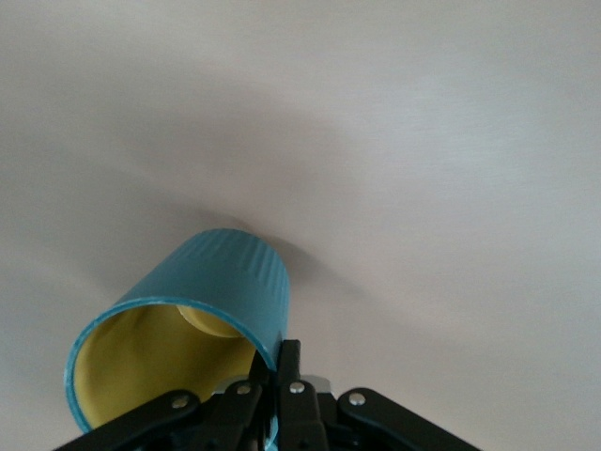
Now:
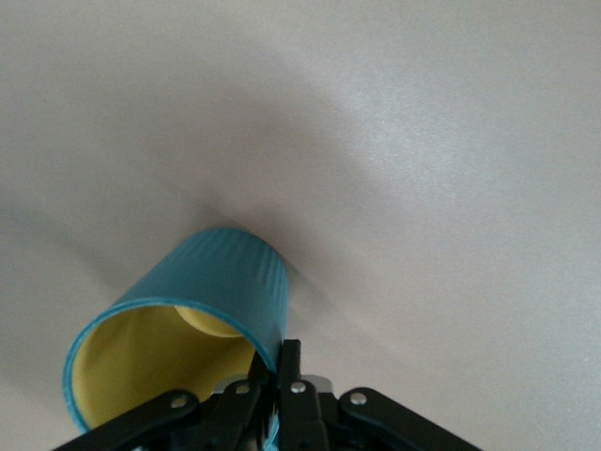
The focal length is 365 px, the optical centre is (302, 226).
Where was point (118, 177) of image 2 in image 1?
[422, 302]
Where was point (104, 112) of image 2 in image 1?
[412, 256]
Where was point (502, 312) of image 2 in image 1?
out of view
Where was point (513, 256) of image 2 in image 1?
out of view
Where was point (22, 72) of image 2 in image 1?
[346, 240]
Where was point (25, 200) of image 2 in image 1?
[343, 333]
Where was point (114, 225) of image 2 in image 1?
[416, 339]
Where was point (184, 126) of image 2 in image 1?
[478, 254]
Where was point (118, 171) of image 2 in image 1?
[422, 297]
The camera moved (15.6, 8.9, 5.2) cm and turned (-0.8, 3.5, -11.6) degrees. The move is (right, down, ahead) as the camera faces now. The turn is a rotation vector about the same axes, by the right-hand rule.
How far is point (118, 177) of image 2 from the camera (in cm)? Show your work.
In image 1: (422, 302)
Lens distortion: small
With the camera's turn undone = (422, 302) rotated by (0.8, -3.5, 11.6) degrees = (381, 315)
Parallax in x = 381 − 118 = 263 px
Pixels from centre = 381 − 302 = 79 px
Depth = (focal length × move right − pixels from centre × move ahead) ÷ parallax = (365 × 15.6 − 79 × 5.2) ÷ 263 = (5694 − 410.8) ÷ 263 = 5283.2 ÷ 263 = 20.1 cm
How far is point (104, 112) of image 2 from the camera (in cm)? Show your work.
In image 1: (412, 256)
Lens distortion: small
With the camera's turn undone = (412, 256) rotated by (0.8, -3.5, 11.6) degrees = (381, 269)
Parallax in x = 381 − 104 = 277 px
Pixels from centre = 381 − 302 = 79 px
Depth = (focal length × move right − pixels from centre × move ahead) ÷ parallax = (365 × 15.6 − 79 × 5.2) ÷ 277 = (5694 − 410.8) ÷ 277 = 5283.2 ÷ 277 = 19.1 cm
